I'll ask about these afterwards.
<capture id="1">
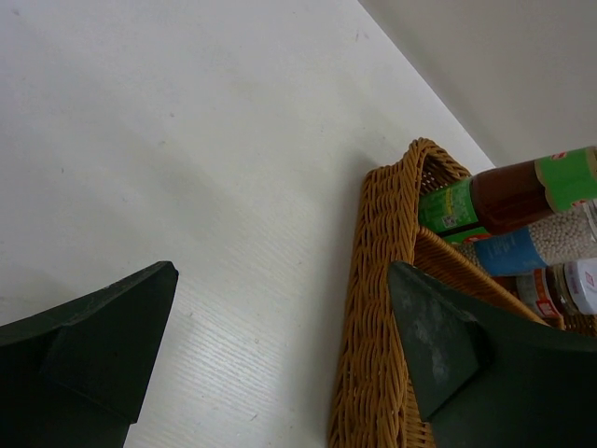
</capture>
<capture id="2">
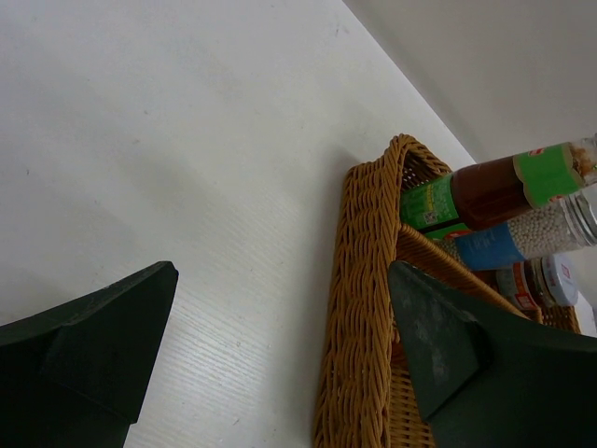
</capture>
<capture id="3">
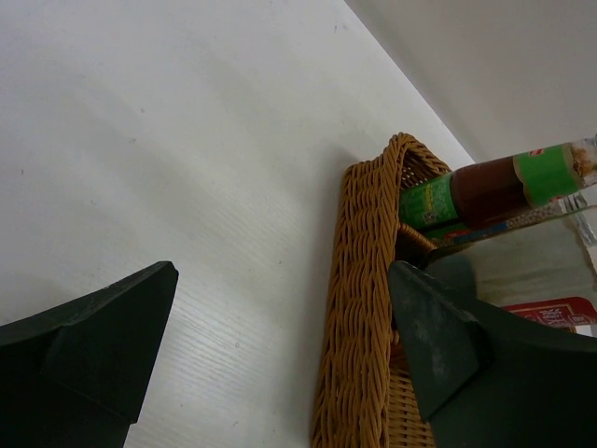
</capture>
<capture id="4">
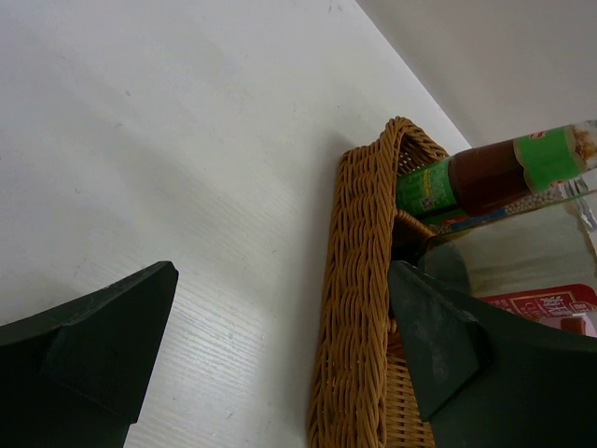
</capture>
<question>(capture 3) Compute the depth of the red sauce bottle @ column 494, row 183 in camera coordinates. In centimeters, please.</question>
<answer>26.2cm from the camera.</answer>
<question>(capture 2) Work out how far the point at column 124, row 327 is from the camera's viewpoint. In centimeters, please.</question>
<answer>I'd estimate 10.7cm.</answer>
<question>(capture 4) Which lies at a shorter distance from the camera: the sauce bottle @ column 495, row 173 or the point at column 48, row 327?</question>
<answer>The nearer one is the point at column 48, row 327.</answer>
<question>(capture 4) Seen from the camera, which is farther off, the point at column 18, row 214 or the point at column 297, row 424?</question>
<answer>The point at column 297, row 424 is farther.</answer>
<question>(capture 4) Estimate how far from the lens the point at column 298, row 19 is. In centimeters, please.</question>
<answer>Maybe 36.5cm.</answer>
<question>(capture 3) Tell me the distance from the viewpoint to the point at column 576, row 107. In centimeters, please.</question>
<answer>Maybe 50.8cm.</answer>
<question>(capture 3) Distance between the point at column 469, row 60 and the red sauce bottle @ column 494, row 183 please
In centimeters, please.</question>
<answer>roughly 33.5cm</answer>
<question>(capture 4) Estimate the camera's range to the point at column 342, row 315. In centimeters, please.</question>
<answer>Estimated at 25.6cm.</answer>
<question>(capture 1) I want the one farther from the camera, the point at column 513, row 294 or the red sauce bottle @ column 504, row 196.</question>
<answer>The point at column 513, row 294 sits farther back.</answer>
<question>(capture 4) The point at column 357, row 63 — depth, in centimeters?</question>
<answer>Approximately 41.7cm.</answer>
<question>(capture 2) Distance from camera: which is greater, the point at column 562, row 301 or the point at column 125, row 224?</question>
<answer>The point at column 562, row 301 is further away.</answer>
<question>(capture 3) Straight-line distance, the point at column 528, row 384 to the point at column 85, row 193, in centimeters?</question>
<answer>The distance is about 21.2cm.</answer>
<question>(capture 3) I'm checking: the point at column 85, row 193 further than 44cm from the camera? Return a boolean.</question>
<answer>False</answer>
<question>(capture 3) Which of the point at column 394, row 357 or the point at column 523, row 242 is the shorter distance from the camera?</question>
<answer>The nearer one is the point at column 523, row 242.</answer>
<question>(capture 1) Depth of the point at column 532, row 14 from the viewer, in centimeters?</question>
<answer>Roughly 44.3cm from the viewpoint.</answer>
